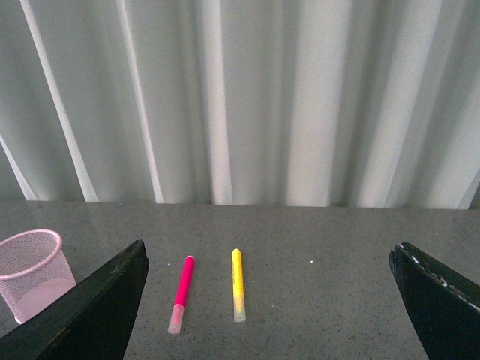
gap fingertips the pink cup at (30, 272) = 14.6 inches
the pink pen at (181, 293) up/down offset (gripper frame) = 11.2 inches down
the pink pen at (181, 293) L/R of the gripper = left
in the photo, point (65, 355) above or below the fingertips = below
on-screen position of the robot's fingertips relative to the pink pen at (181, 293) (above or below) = above
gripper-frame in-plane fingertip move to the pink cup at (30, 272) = 10.2 inches left, 7.8 inches down
